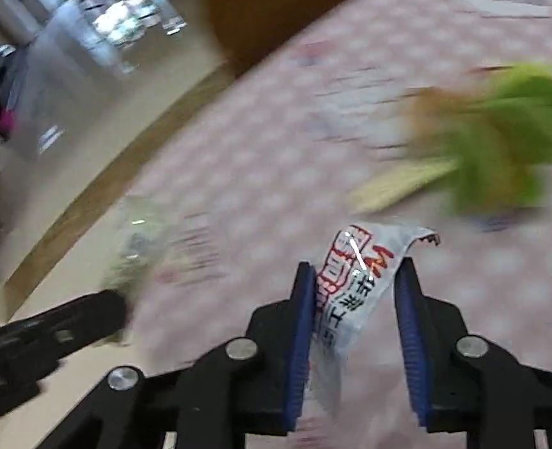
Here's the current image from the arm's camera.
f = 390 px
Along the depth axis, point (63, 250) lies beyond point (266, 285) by 1.43 meters.
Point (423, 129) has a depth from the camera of 0.20 meters.
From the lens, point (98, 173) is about 1.76 meters away.
